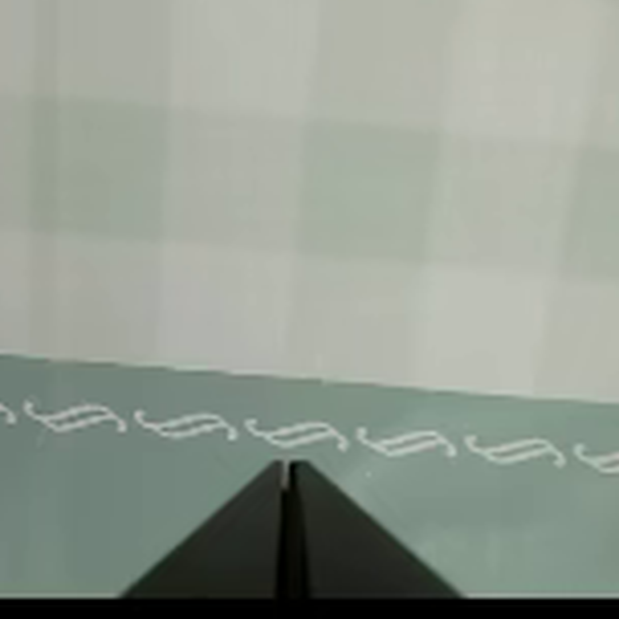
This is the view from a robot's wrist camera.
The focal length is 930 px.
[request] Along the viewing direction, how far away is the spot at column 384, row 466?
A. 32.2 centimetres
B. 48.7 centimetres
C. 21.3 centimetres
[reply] A
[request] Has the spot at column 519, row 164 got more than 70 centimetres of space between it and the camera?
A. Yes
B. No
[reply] B
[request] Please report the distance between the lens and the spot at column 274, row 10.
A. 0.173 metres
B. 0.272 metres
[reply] B
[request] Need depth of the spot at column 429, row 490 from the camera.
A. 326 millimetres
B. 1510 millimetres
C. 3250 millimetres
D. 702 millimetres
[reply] A
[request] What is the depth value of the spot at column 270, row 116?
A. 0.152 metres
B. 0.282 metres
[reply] B
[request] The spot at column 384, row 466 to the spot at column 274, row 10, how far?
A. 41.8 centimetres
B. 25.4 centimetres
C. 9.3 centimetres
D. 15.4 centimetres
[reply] D
